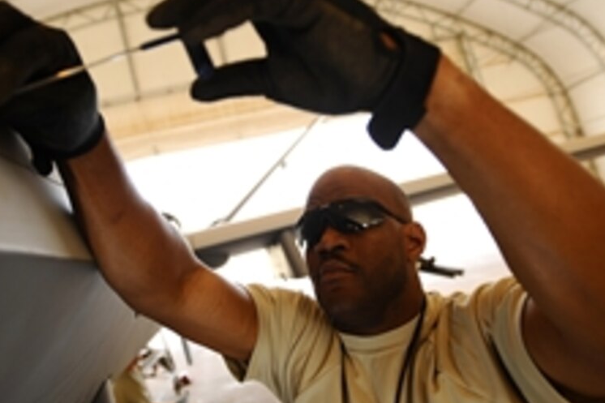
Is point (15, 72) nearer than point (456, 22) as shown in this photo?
Yes

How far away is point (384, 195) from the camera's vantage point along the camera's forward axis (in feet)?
5.89

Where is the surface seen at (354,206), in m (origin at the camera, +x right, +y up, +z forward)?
(0.18, -0.01, 1.70)

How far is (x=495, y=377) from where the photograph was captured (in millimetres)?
1367

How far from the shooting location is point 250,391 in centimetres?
732

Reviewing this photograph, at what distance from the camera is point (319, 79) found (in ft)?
3.33

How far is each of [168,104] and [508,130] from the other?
14153 millimetres

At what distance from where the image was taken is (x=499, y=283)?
151 cm

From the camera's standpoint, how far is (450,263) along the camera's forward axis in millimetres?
13394

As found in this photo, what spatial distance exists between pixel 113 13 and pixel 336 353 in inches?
570

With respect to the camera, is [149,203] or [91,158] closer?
[91,158]

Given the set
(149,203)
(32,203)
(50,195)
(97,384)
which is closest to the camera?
(32,203)

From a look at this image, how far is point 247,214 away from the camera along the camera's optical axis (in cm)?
1529

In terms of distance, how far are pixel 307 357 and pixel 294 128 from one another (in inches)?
541

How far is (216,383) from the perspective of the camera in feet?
27.9

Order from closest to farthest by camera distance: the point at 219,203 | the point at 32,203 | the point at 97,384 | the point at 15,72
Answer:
the point at 15,72
the point at 32,203
the point at 97,384
the point at 219,203

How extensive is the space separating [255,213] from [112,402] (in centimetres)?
1121

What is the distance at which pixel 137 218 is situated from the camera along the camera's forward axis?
1.24m

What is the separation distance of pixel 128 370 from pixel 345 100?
4.75 metres

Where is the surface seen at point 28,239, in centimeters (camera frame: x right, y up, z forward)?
(-43, -6, 76)

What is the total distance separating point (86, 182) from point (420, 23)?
17392 mm

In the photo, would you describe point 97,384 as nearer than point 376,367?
No

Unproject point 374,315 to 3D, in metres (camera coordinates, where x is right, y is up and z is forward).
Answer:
(0.23, -0.36, 1.60)
